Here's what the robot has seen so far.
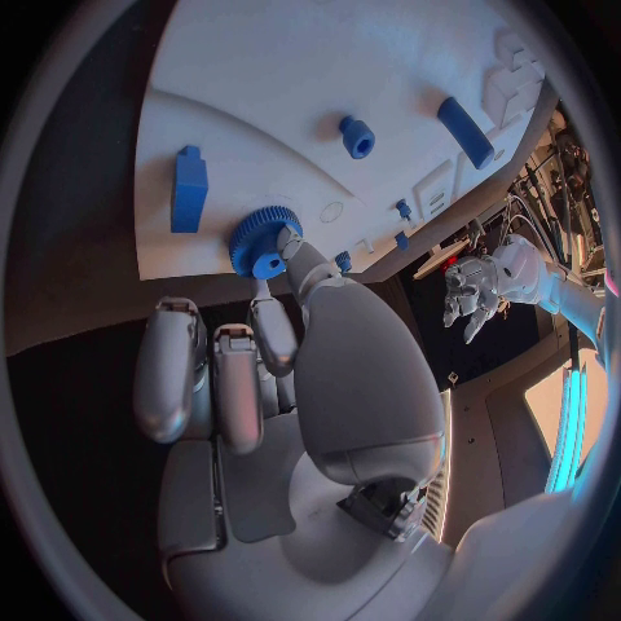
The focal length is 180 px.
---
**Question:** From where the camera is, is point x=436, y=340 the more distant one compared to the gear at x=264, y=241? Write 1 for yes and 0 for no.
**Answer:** 1

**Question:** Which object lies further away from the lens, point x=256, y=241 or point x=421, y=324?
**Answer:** Point x=421, y=324.

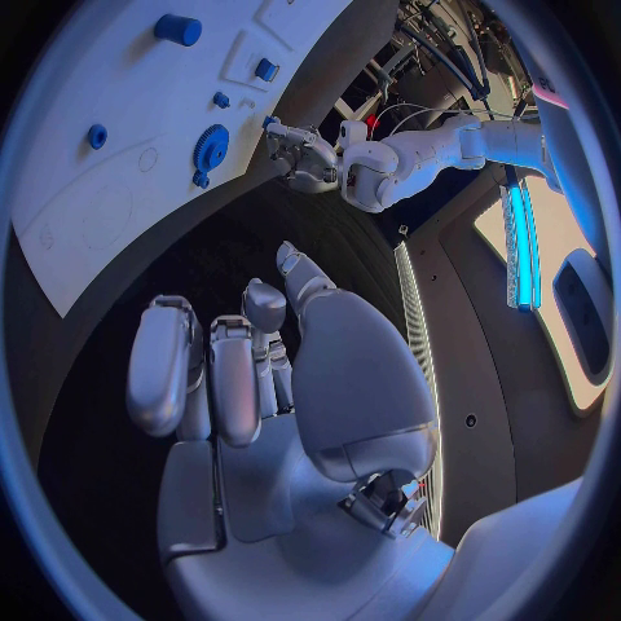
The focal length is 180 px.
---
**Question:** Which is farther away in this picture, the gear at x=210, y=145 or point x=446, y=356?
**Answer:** Point x=446, y=356.

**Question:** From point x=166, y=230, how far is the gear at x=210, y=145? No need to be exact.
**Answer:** 138 millimeters.

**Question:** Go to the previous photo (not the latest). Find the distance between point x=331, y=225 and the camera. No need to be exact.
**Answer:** 169 millimeters.

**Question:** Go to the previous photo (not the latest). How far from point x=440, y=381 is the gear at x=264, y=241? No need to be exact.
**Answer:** 2900 millimeters.

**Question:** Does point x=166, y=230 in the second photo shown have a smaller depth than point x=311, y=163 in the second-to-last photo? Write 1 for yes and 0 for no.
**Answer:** 0

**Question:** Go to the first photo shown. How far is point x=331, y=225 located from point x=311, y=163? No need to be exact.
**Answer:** 80 millimeters.

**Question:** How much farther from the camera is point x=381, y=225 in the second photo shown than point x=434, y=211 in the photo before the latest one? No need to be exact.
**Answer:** 2236 millimeters.

